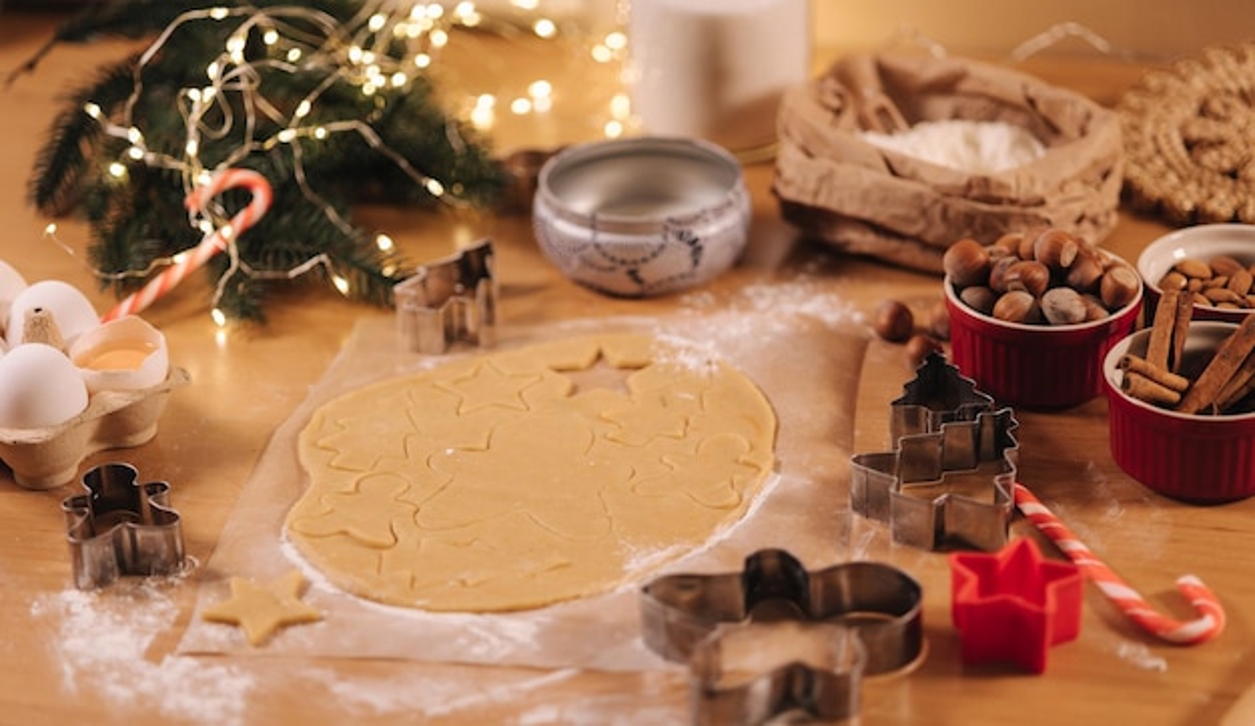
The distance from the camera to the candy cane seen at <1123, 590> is 111.6 cm.
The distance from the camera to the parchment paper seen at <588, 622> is 111.5 cm.
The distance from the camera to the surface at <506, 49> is 165.2 cm.
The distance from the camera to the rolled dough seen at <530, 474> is 121.6 cm.
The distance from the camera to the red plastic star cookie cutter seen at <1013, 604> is 107.9 cm.
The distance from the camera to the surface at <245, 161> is 141.4 cm.
